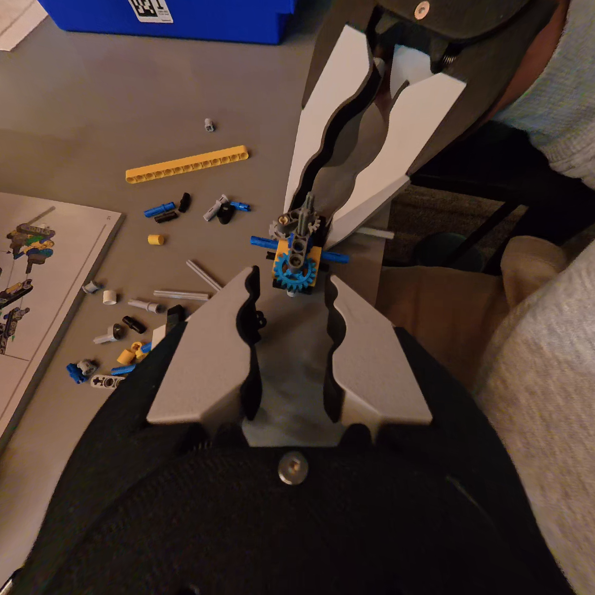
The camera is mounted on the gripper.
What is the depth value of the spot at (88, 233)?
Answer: 7.6 inches
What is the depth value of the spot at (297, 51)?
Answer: 10.1 inches
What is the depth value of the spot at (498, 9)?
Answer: 3.8 inches
